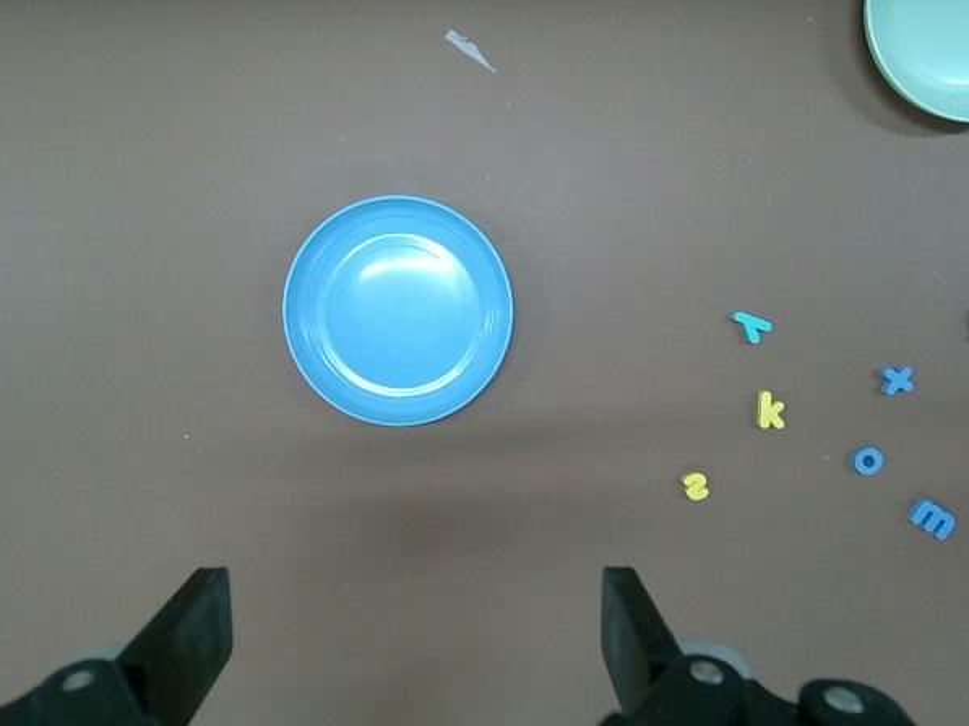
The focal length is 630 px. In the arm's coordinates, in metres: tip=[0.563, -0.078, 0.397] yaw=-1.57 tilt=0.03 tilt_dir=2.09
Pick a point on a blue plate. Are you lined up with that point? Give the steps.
Blue plate: at (396, 296)
Going straight down, the gripper lands at: (458, 367)
Gap right in the image: about -0.053 m
Gap up in the image: about 0.064 m
Image right, in the arm's axes = (cos(yaw), sin(yaw)) = (cos(-1.57), sin(-1.57)) = (0.001, -1.000)
Image up, in the arm's axes = (-sin(yaw), cos(yaw)) = (1.000, 0.001)
Move = gap right * image right + gap up * image up = -0.053 * (0.001, -1.000) + 0.064 * (1.000, 0.001) = (0.064, 0.053) m
Goal = tip + move = (0.563, -0.078) + (0.064, 0.053) = (0.627, -0.025) m
Length of the move = sqrt(0.064^2 + 0.053^2) = 0.083 m
Lined up (within 0.02 m)? 0.083 >= 0.02, so no
